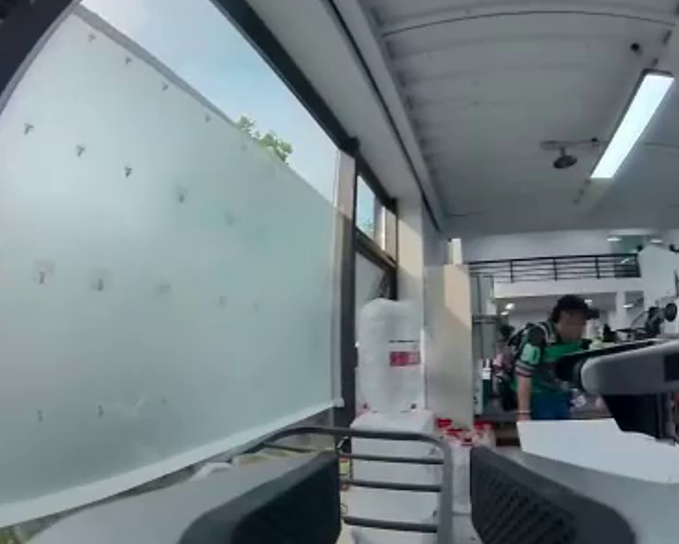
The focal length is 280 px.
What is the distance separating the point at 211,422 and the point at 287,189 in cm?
105.3

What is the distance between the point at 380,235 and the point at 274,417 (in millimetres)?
1871

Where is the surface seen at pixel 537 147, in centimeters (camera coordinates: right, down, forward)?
(168.3, -119.8, 203.3)

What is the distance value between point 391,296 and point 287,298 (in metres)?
1.345

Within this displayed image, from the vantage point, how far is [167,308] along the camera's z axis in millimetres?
806

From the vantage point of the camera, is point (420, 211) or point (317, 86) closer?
point (317, 86)

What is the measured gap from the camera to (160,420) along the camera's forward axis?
0.706 metres

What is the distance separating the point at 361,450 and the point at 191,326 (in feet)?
2.457

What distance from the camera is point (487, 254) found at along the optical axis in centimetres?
646.4

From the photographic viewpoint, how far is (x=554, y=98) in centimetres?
151.6

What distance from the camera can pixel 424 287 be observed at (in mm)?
2370

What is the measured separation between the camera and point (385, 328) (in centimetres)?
101.5

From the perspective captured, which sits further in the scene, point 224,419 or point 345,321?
point 345,321

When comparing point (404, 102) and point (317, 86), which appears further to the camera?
point (404, 102)

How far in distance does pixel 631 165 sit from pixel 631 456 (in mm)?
2894

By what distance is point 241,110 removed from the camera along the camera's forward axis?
1141 mm

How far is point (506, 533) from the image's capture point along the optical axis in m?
0.049

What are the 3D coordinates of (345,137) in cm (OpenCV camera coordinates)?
(1.3, -93.4, 191.2)

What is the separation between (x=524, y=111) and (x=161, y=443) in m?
2.761

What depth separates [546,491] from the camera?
0.040 metres

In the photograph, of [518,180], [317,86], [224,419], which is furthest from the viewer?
[518,180]

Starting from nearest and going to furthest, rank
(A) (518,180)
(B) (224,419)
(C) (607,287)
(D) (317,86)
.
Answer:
(B) (224,419)
(D) (317,86)
(A) (518,180)
(C) (607,287)

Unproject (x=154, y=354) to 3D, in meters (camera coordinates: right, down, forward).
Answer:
(-0.542, 0.215, 0.744)
